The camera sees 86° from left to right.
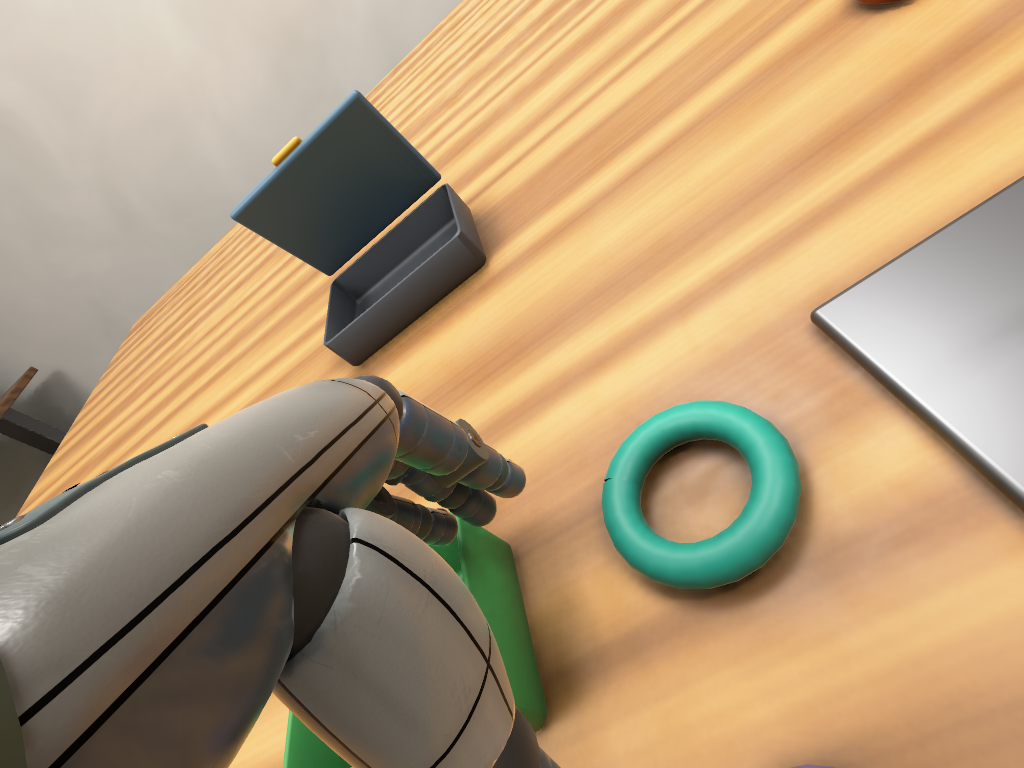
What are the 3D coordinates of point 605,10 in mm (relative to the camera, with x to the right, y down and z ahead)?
(101, -403, 587)

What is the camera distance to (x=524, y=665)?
204mm

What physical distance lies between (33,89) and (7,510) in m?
1.51

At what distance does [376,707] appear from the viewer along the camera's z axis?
0.07 meters

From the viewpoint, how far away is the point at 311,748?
222mm

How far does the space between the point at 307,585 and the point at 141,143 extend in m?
2.09

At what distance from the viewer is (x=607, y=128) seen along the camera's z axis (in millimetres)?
431

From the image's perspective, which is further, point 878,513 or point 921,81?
point 921,81

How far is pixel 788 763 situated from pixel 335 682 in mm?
144

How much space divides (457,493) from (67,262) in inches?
89.39

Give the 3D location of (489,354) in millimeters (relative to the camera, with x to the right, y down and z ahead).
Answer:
(-15, -19, 355)

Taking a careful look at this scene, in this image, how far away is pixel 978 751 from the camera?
0.13 metres

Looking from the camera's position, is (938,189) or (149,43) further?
(149,43)

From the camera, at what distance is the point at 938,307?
188 mm

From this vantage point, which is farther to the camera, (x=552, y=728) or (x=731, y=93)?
(x=731, y=93)

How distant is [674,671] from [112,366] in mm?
1518

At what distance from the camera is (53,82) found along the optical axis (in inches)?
60.44

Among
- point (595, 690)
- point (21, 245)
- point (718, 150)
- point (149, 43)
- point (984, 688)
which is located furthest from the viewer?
point (21, 245)

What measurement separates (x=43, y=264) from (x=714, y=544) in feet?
7.81

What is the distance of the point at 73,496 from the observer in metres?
0.07

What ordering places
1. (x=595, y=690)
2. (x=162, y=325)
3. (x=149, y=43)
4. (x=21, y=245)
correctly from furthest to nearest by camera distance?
1. (x=21, y=245)
2. (x=149, y=43)
3. (x=162, y=325)
4. (x=595, y=690)

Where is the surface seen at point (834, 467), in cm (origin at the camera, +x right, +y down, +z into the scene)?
(11.1, 2.9, 18.8)

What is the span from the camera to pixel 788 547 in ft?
0.60
